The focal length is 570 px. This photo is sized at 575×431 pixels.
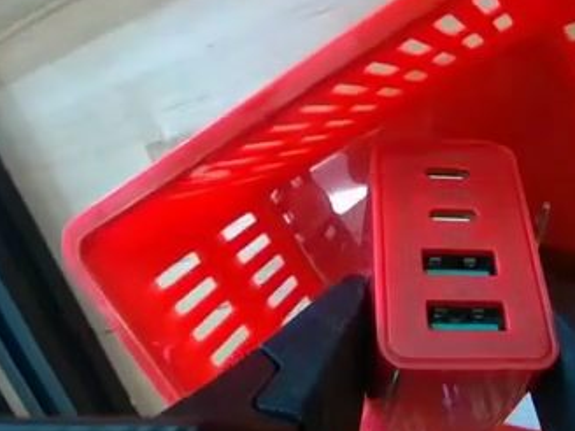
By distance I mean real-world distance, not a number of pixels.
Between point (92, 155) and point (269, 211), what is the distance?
2.39 inches

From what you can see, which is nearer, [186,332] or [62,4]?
[186,332]

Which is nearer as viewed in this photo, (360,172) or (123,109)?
(360,172)

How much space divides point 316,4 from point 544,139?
66mm

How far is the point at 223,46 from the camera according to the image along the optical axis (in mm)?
156

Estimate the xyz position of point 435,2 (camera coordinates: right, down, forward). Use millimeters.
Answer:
(21, -30, 78)

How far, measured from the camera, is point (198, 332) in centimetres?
13.2

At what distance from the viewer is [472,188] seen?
94 millimetres

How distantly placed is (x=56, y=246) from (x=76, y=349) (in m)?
0.034

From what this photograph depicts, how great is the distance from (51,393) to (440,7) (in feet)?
0.565

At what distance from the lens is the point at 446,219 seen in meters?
0.090

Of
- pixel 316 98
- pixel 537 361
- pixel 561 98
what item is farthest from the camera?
pixel 561 98

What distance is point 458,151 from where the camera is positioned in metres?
0.099

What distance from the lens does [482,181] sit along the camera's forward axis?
3.71 inches

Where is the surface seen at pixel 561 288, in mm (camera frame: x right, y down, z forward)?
(67, 18, 130)

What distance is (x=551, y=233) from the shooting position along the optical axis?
0.443 ft

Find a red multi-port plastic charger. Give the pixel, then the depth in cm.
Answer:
(460, 260), 8.8 cm

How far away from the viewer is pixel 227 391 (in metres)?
0.067
